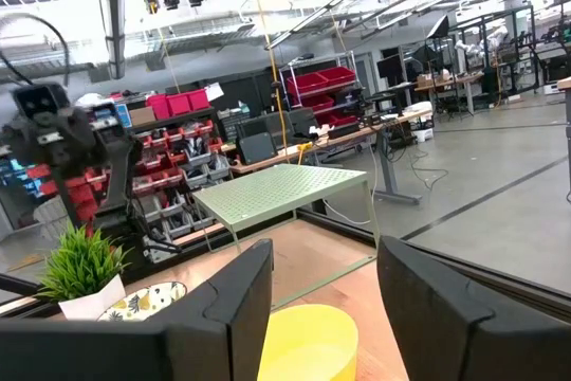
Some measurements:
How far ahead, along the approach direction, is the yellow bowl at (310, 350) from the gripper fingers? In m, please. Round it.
0.18 metres.
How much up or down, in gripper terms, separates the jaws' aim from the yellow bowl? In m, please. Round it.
0.23 metres down.
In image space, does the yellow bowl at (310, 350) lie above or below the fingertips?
Below.
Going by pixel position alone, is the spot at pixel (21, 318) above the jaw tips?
No.
